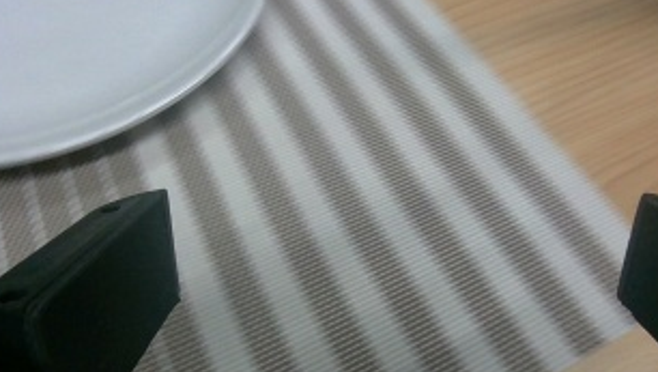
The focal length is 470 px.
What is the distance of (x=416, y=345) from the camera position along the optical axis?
0.472ft

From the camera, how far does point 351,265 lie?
0.517ft

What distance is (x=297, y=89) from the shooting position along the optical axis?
199 mm

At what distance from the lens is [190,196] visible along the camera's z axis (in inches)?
6.75

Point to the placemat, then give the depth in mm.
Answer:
(373, 216), 167 mm

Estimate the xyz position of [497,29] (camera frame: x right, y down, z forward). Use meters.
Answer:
(0.081, -0.075, 0.220)

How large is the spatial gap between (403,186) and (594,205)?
7.3cm

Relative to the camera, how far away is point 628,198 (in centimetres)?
17.1

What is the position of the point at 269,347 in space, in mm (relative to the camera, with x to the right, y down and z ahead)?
(-18, 50, 144)

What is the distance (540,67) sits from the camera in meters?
0.206

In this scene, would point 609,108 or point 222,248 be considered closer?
point 222,248

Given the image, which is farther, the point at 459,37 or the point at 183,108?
the point at 459,37

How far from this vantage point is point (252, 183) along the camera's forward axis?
0.174 meters

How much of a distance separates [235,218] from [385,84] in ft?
0.282

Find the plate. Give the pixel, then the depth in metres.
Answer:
(50, 33), 0.212 metres

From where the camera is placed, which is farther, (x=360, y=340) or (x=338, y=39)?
(x=338, y=39)

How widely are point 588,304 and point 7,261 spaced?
0.193 meters

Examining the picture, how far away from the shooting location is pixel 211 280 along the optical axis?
0.155 meters

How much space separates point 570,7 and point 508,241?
0.140m
